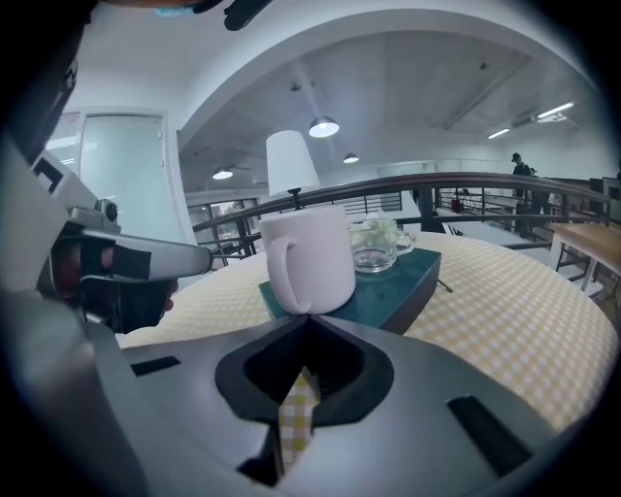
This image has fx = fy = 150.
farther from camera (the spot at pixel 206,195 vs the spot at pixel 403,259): The spot at pixel 206,195.
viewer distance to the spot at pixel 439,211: 379.0 cm.
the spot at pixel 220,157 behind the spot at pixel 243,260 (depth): 289.2 cm.
